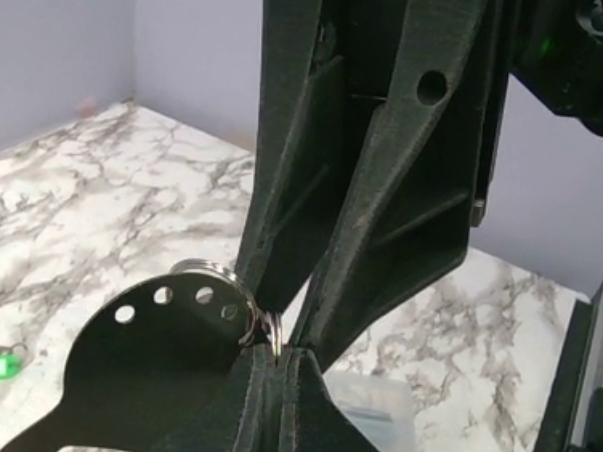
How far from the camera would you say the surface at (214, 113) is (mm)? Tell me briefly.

965 millimeters or so.

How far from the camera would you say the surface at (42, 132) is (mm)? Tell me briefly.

872 millimeters or so.

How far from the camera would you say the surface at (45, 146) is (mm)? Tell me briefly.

838 millimeters or so.

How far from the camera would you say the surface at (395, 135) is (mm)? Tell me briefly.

170 millimeters or so.

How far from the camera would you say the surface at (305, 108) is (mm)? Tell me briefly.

186 millimeters or so.

